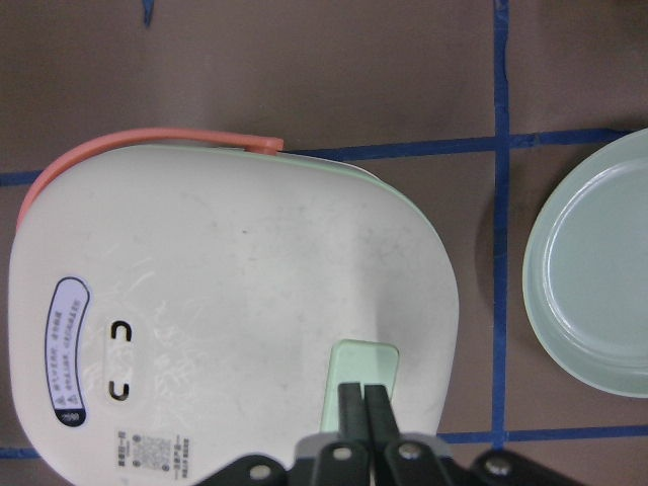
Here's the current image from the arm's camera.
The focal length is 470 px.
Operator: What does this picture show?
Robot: A robot gripper is above a white, rounded appliance with a reddish handle, next to a pale green dish on a brown surface marked with blue tape.
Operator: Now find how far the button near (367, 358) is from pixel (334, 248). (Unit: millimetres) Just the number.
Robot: 44
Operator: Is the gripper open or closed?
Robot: The gripper looks closed, or very nearly so.
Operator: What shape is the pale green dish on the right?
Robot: Round
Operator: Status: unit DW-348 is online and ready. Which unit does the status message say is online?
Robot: DW-348
